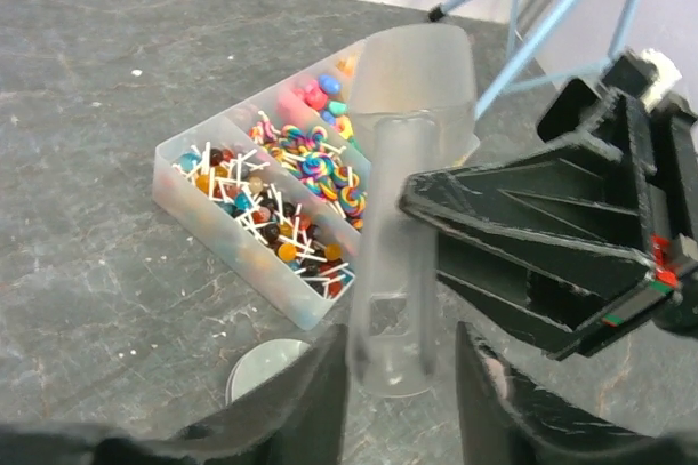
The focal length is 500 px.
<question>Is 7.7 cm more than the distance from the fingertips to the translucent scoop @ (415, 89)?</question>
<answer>No</answer>
